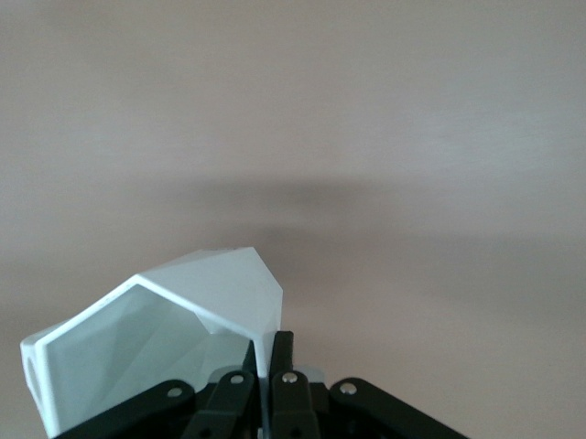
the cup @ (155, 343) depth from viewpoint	17.8 cm
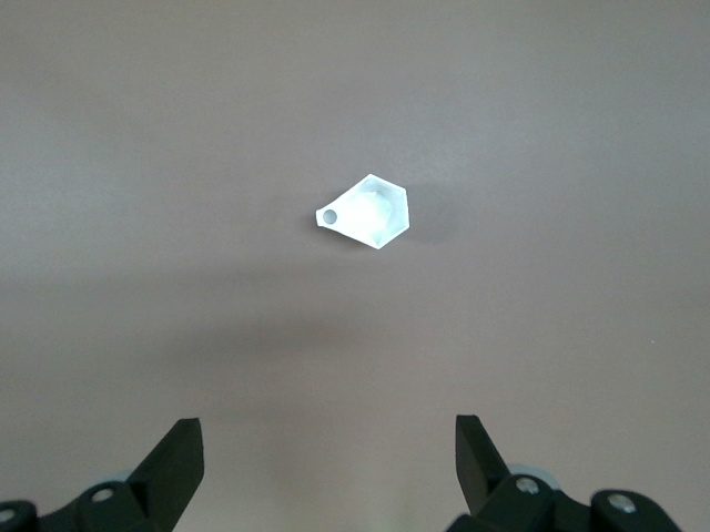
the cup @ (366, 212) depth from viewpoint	58.6 cm
